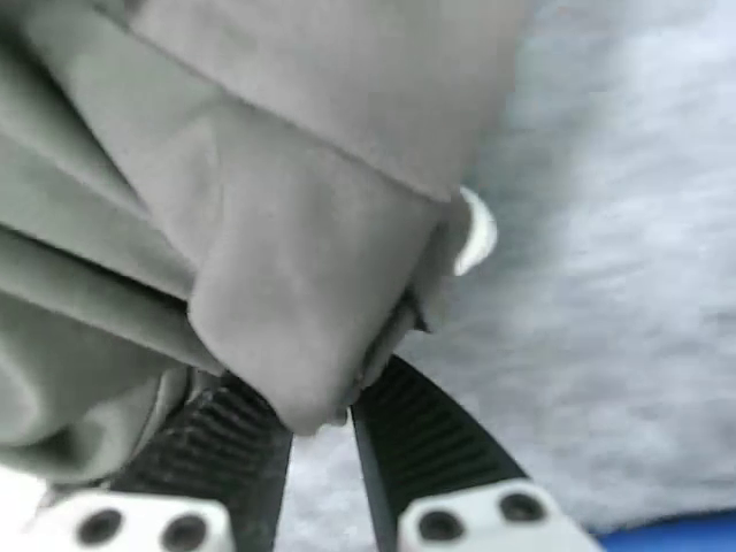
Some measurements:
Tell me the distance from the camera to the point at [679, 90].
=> 2.9 in
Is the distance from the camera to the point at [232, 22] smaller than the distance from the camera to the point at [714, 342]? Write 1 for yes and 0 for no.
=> 1
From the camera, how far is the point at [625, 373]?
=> 4.3 in
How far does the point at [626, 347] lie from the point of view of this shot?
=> 4.1 in
